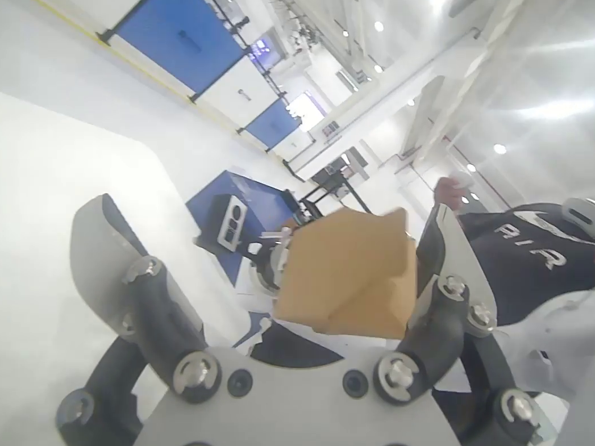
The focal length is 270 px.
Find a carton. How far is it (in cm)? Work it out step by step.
Location: (352, 276)
Endpoints: (342, 335), (350, 209)
Span in the image = √((350 - 342)² + (335 - 209)²) = 126 px
Actual span ≈ 9.2 cm
Distance from the camera = focal length × actual span / span in the image = 270 × 9.2 / 126 = 19.7 cm
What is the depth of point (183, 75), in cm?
356.6
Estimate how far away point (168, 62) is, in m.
3.300
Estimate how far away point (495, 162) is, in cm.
689.5
